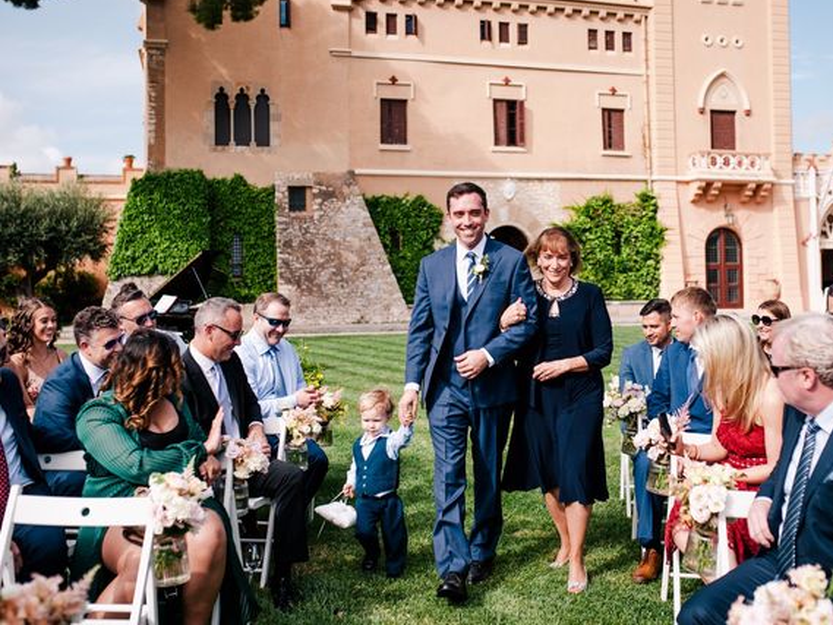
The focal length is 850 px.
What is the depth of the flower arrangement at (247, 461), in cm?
483.6
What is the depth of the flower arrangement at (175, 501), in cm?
347.5
